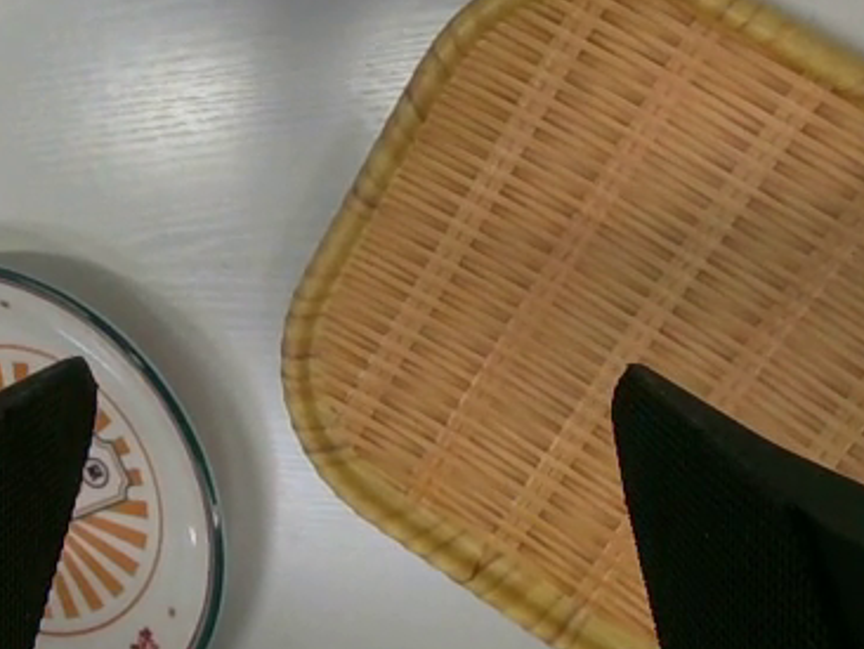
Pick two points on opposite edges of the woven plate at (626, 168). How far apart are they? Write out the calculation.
Actual span ≈ 19.6 cm
Opposite edges: (511, 617), (846, 53)
Span in the image = √((846 − 511)² + (617 − 53)²) = 656 px
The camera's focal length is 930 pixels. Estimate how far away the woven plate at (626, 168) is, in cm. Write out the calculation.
Depth = focal length × actual span ÷ span in the image = 930 × 19.6 ÷ 656 = 27.8 cm
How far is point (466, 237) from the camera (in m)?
0.293
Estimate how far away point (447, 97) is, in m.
0.279
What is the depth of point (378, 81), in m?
0.303
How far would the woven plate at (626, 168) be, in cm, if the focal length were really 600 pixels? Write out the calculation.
Depth = focal length × actual span ÷ span in the image = 600 × 19.6 ÷ 656 = 17.9 cm
